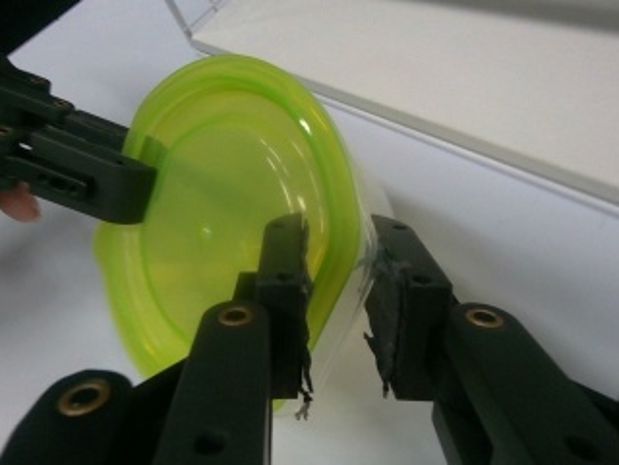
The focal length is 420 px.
nearer of the spot at pixel (x=310, y=123) and the spot at pixel (x=18, y=61) = spot at pixel (x=310, y=123)
depth order the spot at pixel (x=391, y=37) vs the lid seen at (x=213, y=165) - farther = spot at pixel (x=391, y=37)
measured distance the spot at pixel (x=519, y=241) to the lid seen at (x=213, y=165) (centimetres) = 12.2
